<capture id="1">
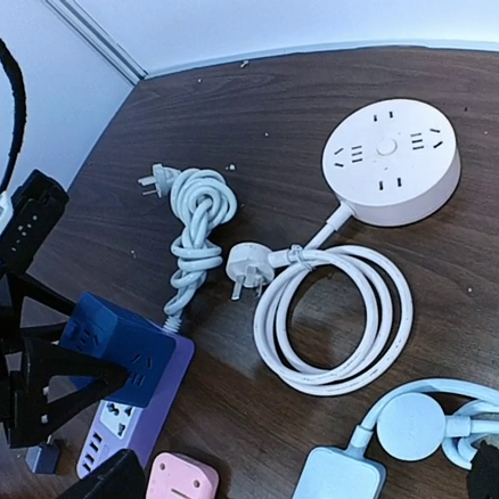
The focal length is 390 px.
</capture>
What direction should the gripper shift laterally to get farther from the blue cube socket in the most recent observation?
right
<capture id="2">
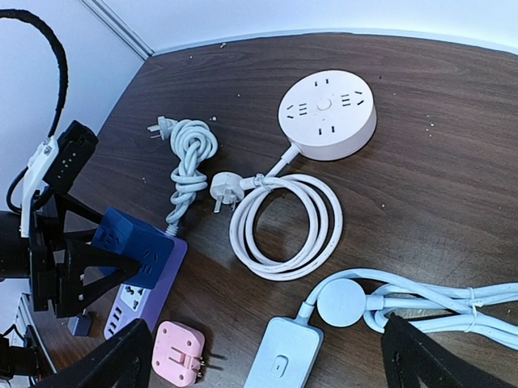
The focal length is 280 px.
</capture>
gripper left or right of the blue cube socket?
right
